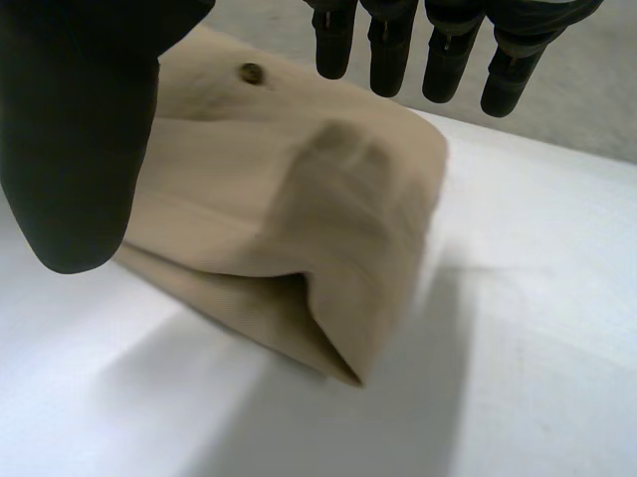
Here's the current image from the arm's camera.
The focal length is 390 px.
Prompt: Depth to pixel column 500, row 122, please. In centimeters, please.
Response: 65.6 centimetres

